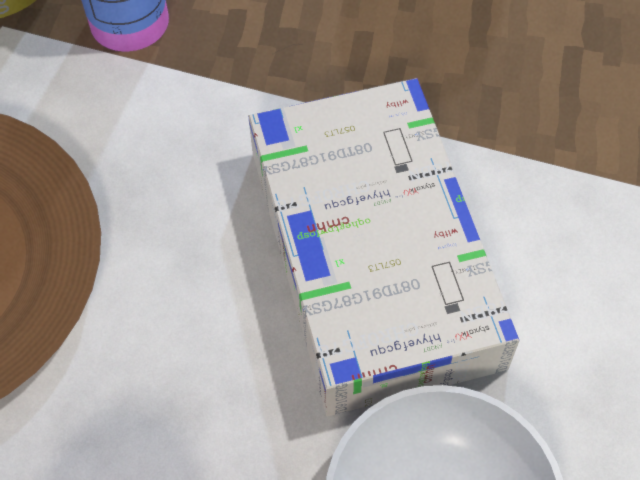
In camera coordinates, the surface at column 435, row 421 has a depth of 485mm.
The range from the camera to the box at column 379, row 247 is 504mm.
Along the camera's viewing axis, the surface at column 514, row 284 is 535mm out.
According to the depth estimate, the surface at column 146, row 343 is 521mm from the camera.
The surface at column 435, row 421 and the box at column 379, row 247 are 87mm apart.
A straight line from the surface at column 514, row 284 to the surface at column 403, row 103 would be 111mm long.
